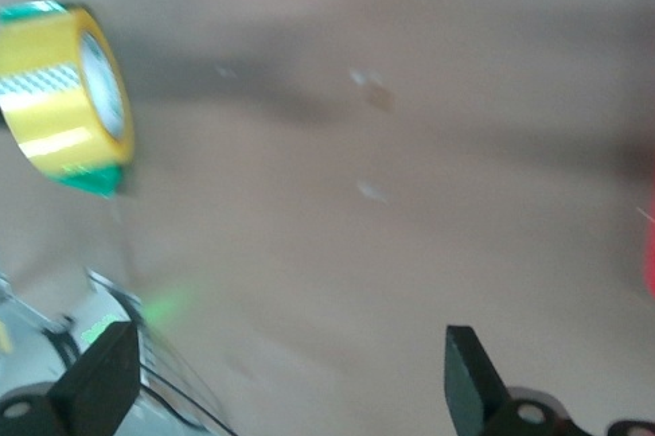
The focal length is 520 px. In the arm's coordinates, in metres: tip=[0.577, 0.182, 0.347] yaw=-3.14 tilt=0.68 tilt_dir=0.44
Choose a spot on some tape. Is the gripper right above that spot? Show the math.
Tape: pixel (57, 80)
Going straight down, the gripper lands at: (566, 86)
Gap right in the image ≈ -0.306 m
Gap up in the image ≈ 0.016 m
Image right, in the arm's axes = (cos(yaw), sin(yaw)) = (cos(-3.14), sin(-3.14)) = (-1.000, -0.002)
Image up, in the arm's axes = (-sin(yaw), cos(yaw)) = (0.002, -1.000)
Move = gap right × image right + gap up × image up = -0.306 × (-1.000, -0.002) + 0.016 × (0.002, -1.000) = (0.306, -0.015) m
Target = tip + move = (0.577, 0.182) + (0.306, -0.015) = (0.883, 0.167) m
Distance to move = √(0.306² + (-0.015)²) = 0.306 m
Lined up (within 0.02 m)? 0.306 ≥ 0.02, so no
